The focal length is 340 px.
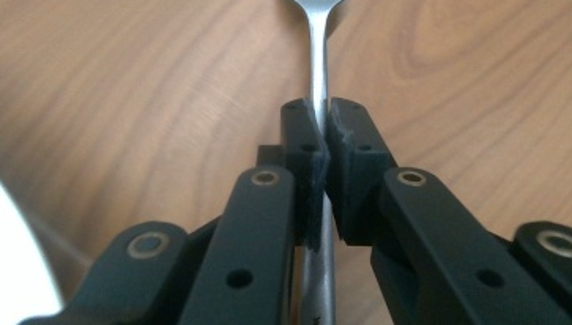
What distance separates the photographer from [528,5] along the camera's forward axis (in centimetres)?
12.9

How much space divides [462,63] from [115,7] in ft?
0.403

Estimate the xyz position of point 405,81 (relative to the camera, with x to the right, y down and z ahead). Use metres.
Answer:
(0.043, -0.029, 0.122)

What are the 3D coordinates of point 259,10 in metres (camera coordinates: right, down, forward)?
(-0.009, -0.052, 0.118)

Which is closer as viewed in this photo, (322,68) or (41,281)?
(41,281)

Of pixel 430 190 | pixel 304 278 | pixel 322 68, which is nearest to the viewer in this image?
pixel 430 190

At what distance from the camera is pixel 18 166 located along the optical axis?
0.351 feet

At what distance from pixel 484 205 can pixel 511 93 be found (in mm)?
44

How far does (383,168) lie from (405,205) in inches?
0.58

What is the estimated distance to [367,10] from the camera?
4.78 inches

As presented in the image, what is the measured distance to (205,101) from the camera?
0.115 m

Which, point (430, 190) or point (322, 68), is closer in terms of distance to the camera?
point (430, 190)

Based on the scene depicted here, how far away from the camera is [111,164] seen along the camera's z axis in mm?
111

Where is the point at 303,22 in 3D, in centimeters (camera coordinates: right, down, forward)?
(0.6, -4.9, 11.8)

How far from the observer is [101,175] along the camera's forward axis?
110 millimetres

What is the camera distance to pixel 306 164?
3.30 inches

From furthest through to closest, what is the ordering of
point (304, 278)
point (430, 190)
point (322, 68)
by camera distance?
point (322, 68)
point (304, 278)
point (430, 190)

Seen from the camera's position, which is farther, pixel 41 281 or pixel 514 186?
pixel 514 186

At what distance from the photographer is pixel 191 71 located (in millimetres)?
115

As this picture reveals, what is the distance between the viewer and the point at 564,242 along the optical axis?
61 millimetres

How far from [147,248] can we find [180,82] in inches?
2.62

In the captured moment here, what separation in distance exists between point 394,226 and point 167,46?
0.091 meters

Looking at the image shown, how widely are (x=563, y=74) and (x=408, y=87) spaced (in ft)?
0.215
